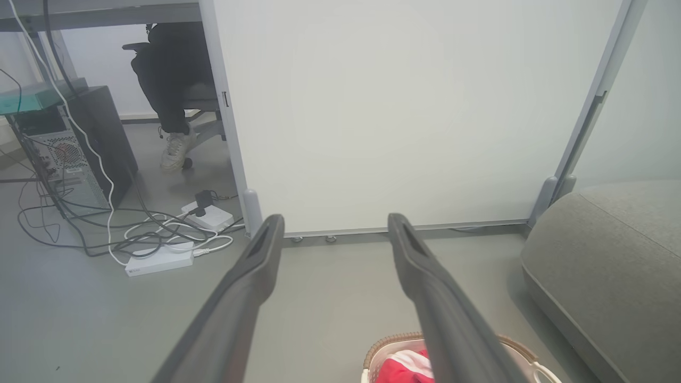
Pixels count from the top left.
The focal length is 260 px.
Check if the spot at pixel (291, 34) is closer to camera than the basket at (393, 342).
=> nope
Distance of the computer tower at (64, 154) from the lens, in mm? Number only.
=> 917
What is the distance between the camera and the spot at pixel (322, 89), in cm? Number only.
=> 61.6
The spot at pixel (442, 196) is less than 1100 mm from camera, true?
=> yep
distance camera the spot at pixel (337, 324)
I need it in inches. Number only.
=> 25.0
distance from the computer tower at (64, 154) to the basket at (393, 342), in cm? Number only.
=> 126.0
